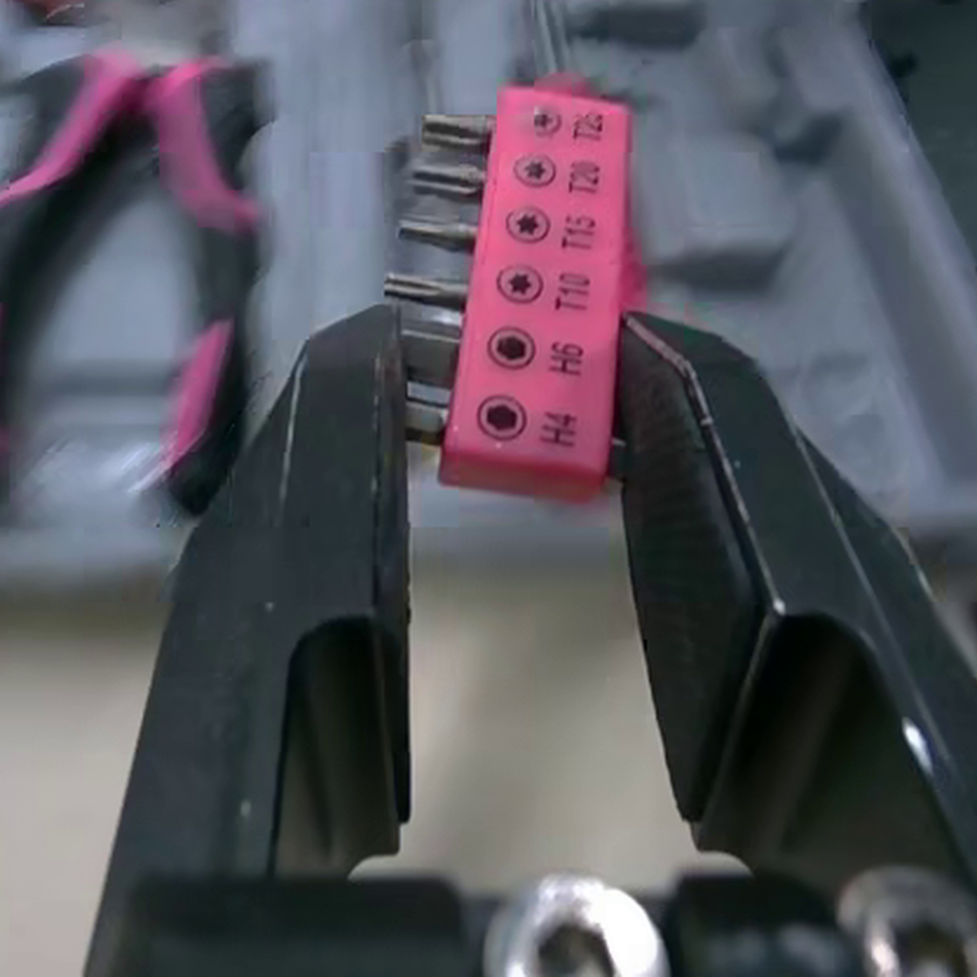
- Depth estimate for the pink bit holder at (535, 263), please. I need it in centimeters. Number only.
= 9.6
- For my lab report, what is the width of the pink bit holder at (535, 263), in centimeters? Number only.
= 1.7
